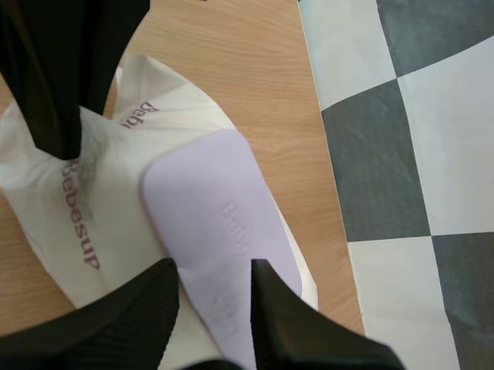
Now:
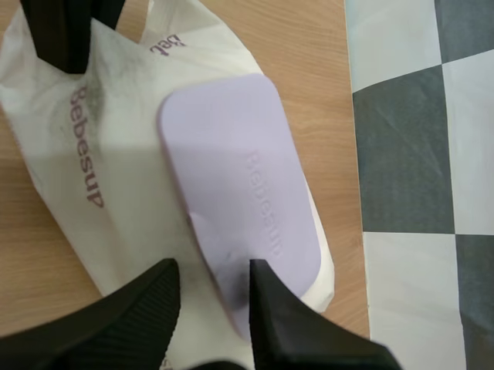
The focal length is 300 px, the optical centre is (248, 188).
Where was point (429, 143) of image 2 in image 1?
[396, 152]
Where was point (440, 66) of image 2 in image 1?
[395, 80]
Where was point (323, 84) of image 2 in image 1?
[291, 107]
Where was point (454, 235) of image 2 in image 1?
[430, 237]
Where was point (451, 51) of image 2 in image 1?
[403, 65]
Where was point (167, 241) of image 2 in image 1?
hidden
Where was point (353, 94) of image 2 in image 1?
[322, 112]
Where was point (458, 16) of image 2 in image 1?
[404, 35]
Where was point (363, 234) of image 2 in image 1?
[348, 245]
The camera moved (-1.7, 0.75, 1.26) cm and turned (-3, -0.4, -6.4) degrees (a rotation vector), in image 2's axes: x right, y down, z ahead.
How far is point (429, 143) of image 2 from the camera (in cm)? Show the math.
Match in image 1: (396, 152)
Lens distortion: small
Without the rotation = (396, 152) rotated by (3, 0.4, 6.4) degrees = (404, 153)
Parallax in x = 404 - 429 = -25 px
Pixels from centre = 404 - 248 = 156 px
Depth = (focal length * move right - pixels from centre * move ahead) / parallax = (300 * (-1.7) - 156 * 1.26) / (-25) = (-510 - 196.56) / (-25) = -706.56 / (-25) = 28.3 cm
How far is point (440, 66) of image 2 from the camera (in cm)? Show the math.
Match in image 1: (395, 80)
Lens distortion: small
Without the rotation = (395, 80) rotated by (3, 0.4, 6.4) degrees = (413, 79)
Parallax in x = 413 - 440 = -27 px
Pixels from centre = 413 - 248 = 165 px
Depth = (focal length * move right - pixels from centre * move ahead) / parallax = (300 * (-1.7) - 165 * 1.26) / (-27) = (-510 - 207.9) / (-27) = -717.9 / (-27) = 26.6 cm
